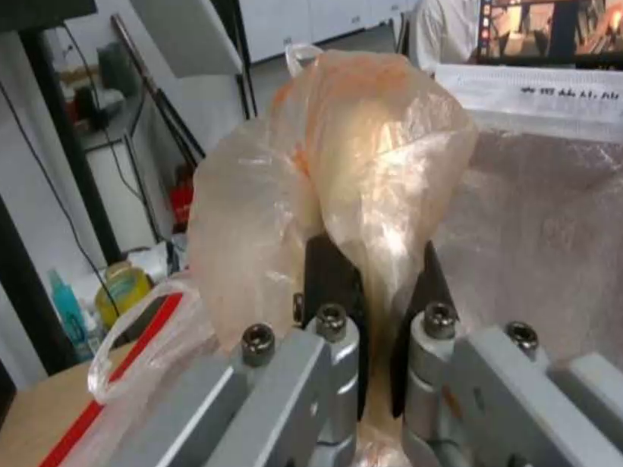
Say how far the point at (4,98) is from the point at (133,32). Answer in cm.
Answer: Straight line: 175.2 cm.
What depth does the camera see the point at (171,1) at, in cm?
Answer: I'd say 145.9 cm.
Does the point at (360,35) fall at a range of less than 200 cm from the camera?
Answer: No.
